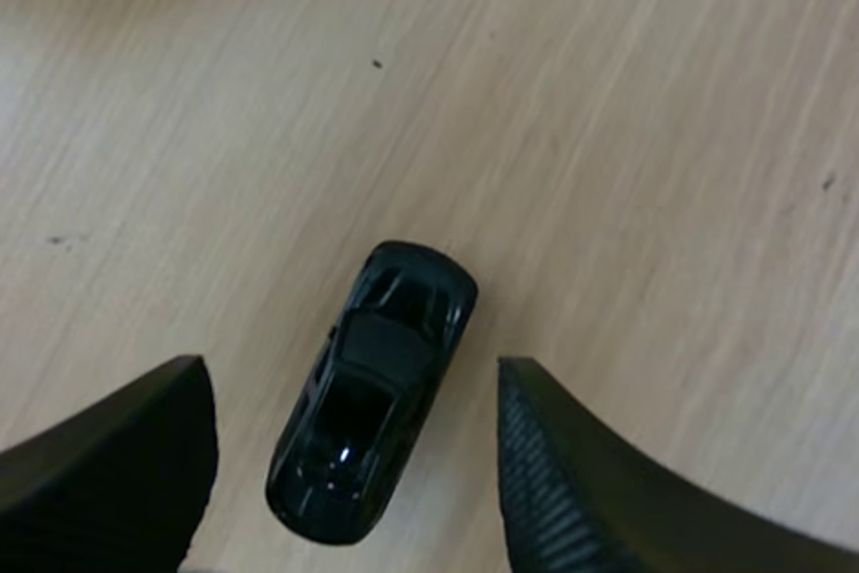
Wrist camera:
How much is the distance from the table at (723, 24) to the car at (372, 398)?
Roughly 5 inches in a straight line.

